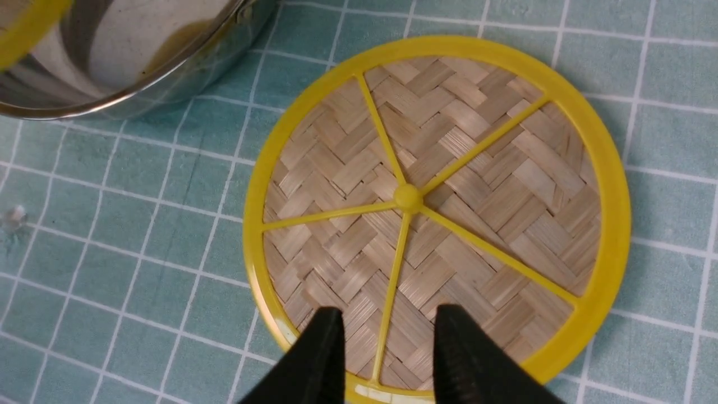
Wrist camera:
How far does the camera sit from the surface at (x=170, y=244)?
12.8 in
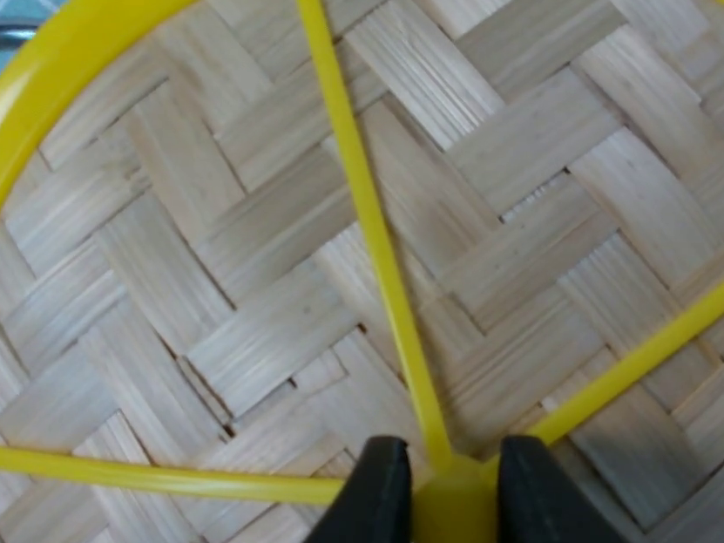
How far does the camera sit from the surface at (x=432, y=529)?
4.4 in
